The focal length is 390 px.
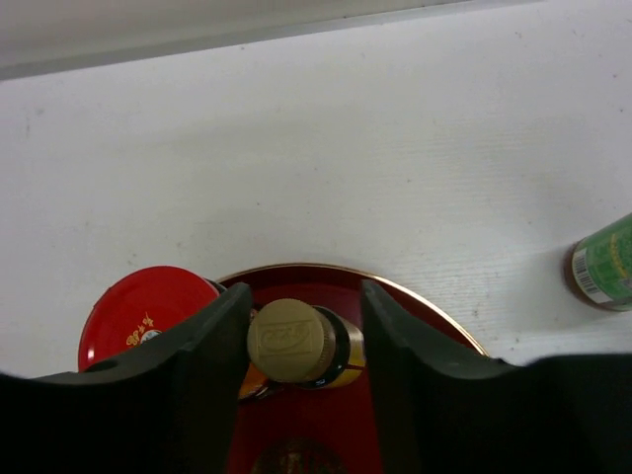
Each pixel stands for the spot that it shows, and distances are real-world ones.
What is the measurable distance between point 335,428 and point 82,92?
0.39 meters

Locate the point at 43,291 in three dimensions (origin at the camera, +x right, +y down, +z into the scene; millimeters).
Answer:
(-231, 43, 324)

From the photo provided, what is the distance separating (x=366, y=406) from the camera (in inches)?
10.26

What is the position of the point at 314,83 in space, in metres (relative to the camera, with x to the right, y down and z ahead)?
(-0.003, -0.141, 0.347)

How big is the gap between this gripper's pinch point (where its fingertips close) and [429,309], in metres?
0.13

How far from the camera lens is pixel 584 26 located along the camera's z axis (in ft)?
1.07

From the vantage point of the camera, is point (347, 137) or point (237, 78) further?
point (237, 78)

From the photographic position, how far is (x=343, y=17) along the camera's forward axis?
374mm

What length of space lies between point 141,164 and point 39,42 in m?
0.22

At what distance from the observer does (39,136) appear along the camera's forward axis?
37.4 cm

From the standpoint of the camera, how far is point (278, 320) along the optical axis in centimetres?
13.3

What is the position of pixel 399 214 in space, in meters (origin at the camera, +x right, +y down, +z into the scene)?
(0.063, -0.020, 0.300)

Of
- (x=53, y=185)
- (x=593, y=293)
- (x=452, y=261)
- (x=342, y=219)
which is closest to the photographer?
(x=593, y=293)

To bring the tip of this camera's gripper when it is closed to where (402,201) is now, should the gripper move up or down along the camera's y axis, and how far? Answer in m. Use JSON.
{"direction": "up", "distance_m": 0.049}

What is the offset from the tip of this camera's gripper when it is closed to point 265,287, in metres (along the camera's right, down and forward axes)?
(-0.034, 0.016, 0.139)

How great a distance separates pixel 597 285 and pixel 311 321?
201 mm

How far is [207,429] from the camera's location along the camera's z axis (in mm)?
92

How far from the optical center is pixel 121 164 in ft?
1.15

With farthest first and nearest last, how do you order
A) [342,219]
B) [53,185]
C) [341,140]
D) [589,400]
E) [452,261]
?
[53,185] > [341,140] > [342,219] > [452,261] > [589,400]

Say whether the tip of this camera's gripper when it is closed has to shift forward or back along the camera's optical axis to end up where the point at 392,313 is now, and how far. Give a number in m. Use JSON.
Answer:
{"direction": "back", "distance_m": 0.043}

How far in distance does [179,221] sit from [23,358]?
0.542 feet

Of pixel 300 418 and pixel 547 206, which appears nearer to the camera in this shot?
pixel 300 418

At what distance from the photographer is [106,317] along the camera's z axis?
0.16 metres

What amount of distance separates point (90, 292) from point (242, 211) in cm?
14.2

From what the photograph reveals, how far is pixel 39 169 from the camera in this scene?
362mm

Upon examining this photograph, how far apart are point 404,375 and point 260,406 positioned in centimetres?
22.7

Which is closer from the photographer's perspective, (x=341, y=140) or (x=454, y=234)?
(x=454, y=234)
